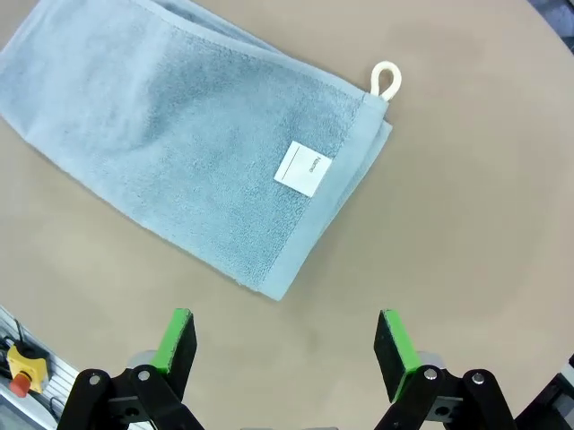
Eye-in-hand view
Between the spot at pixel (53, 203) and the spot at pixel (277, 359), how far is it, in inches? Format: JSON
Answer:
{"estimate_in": 10.0}
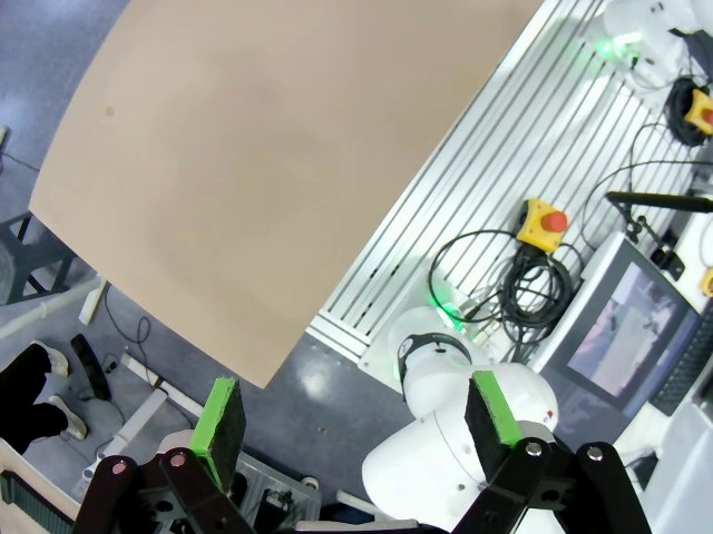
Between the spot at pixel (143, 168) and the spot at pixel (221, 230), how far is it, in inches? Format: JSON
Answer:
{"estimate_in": 7.0}
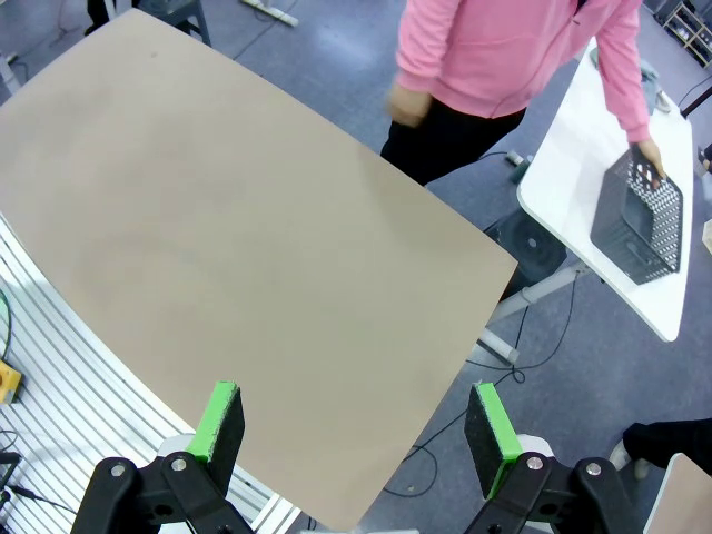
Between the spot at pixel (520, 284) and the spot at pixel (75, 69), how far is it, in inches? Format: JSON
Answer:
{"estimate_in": 60.3}
